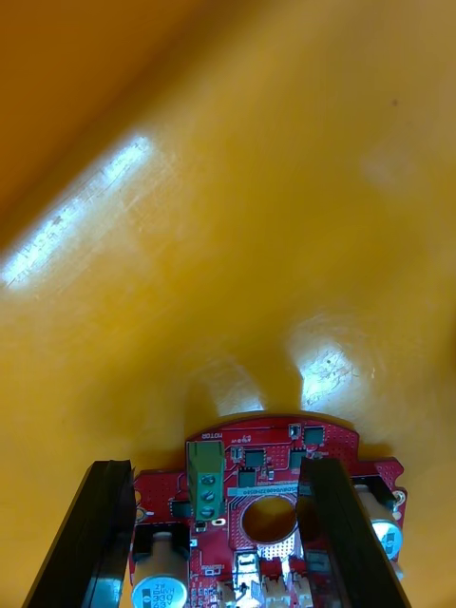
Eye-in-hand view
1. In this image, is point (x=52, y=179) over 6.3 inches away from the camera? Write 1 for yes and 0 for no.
0
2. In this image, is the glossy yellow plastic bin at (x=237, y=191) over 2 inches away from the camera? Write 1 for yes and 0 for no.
1
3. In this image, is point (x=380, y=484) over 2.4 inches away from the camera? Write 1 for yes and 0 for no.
1
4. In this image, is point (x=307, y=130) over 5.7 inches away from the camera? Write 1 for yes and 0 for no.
0
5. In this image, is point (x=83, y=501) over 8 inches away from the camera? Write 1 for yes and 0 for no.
0
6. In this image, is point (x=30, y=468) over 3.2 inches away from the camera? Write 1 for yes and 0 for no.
1
